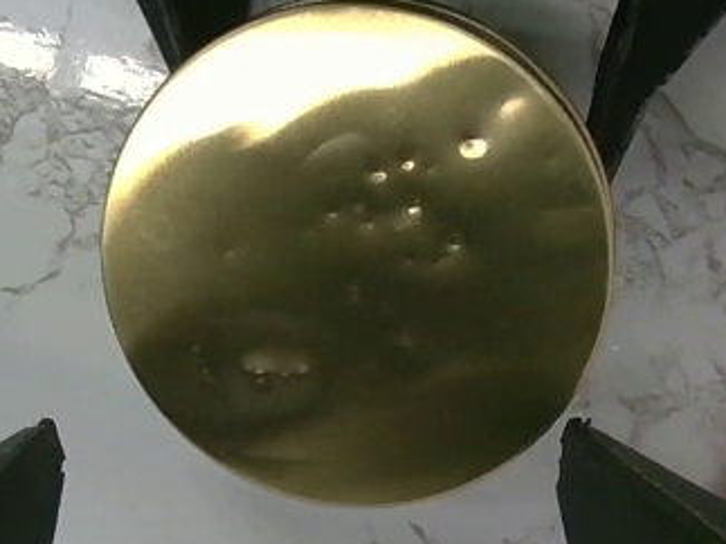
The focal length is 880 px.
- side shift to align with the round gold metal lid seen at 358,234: right 0.8 centimeters
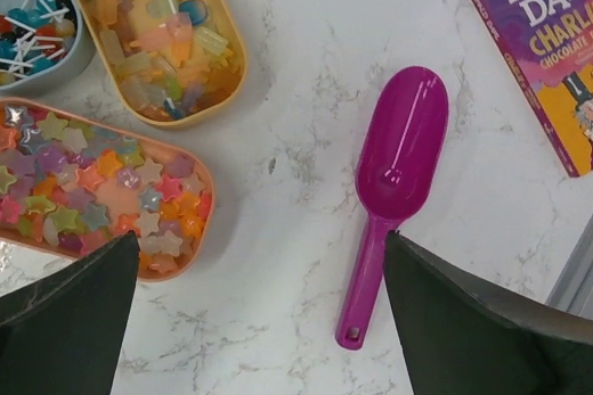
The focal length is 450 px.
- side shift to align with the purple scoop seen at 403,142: right 11.2 centimeters
